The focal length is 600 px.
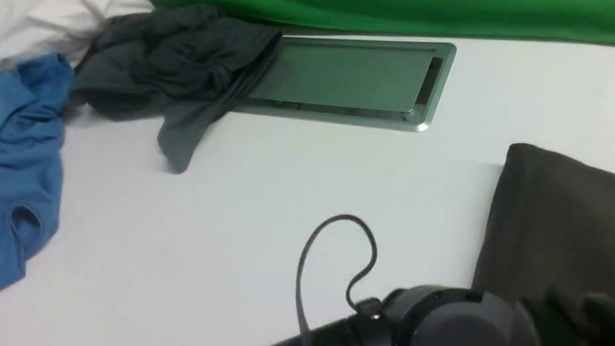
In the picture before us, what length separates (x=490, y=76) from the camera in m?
0.594

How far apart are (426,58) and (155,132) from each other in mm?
314

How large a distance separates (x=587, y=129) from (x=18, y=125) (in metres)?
0.620

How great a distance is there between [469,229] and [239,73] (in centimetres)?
31.6

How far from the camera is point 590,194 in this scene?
48.4 centimetres

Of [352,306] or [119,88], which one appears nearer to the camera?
[352,306]

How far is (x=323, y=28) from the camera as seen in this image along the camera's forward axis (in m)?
0.705

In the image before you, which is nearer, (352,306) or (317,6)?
(352,306)

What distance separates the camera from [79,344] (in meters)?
0.581

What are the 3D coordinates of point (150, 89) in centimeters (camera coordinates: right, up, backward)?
(-18.0, 9.6, -69.9)

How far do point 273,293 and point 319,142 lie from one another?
0.540 ft

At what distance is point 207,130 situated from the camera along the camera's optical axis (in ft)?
2.206

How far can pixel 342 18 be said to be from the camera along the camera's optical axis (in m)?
0.685

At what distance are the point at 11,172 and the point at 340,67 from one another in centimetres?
37.9

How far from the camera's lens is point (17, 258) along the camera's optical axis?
631 millimetres

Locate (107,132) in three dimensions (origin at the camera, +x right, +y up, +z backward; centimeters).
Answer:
(-23.6, 4.7, -72.0)

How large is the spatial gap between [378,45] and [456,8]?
0.090 meters

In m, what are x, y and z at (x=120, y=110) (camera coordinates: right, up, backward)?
(-0.221, 0.074, -0.724)

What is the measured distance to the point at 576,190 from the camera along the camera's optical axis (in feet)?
1.607

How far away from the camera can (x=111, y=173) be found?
0.683 meters
